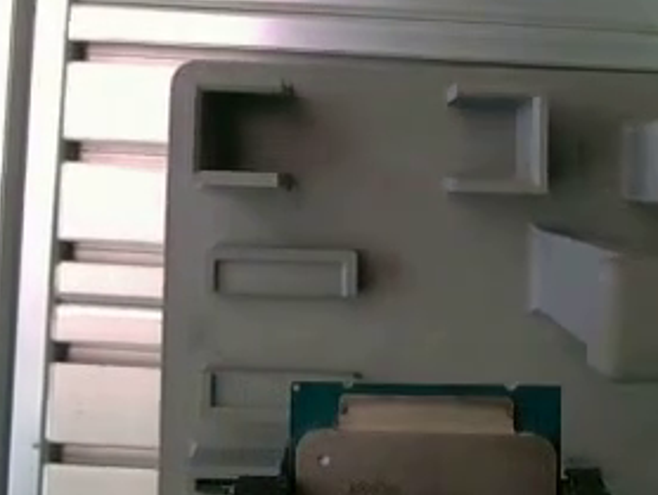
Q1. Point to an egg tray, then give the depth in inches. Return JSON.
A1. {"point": null, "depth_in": null}

